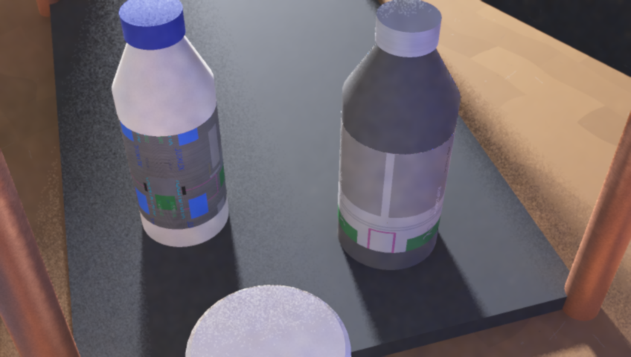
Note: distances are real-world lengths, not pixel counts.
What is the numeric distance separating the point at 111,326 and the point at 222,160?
0.108m

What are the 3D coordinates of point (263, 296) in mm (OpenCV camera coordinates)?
(-19, 44, 276)

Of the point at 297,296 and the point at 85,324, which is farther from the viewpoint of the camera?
the point at 85,324

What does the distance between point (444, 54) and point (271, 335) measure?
15.32 inches

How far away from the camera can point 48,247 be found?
1.462 ft

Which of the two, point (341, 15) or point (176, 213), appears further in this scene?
point (341, 15)

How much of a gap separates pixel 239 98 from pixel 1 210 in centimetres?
30.5

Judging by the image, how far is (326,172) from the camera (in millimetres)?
478

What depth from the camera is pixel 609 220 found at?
356 mm

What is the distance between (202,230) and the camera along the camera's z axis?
42.7cm

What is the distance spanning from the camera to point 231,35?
0.596m

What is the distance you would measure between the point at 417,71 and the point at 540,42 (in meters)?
0.310

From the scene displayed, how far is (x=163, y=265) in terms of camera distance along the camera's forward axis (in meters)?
0.420

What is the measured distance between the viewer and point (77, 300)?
0.402 meters

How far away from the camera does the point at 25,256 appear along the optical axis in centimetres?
26.0

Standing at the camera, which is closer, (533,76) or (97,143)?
(97,143)

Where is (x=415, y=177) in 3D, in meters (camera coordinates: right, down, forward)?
(0.050, -0.001, 0.370)

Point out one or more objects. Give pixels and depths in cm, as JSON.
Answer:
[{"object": "bottle", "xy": [396, 140], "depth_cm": 35.2}]
